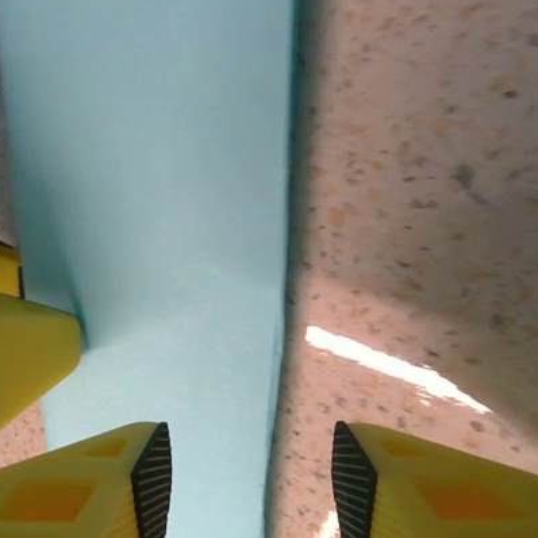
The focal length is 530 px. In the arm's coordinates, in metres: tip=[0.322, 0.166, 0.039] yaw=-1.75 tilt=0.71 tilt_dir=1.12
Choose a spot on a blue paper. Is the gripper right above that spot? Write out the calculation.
Blue paper: at (143, 33)
Going straight down, the gripper lands at: (346, 374)
Error right in the picture ≈ -0.050 m
Error up in the picture ≈ 0.074 m
Picture right, in the arm's axes = (cos(yaw), sin(yaw)) = (cos(-1.75), sin(-1.75)) = (-0.178, -0.984)
Picture up, in the arm's axes = (-sin(yaw), cos(yaw)) = (0.984, -0.178)
Move = error right · picture right + error up · picture up = -0.050 · (-0.178, -0.984) + 0.074 · (0.984, -0.178) = (0.082, 0.036) m
Goal = tip + move = (0.322, 0.166) + (0.082, 0.036) = (0.404, 0.202) m
Distance to move = √(0.082² + 0.036²) = 0.090 m
Lined up (within 0.02 m)? 0.090 ≥ 0.02, so no
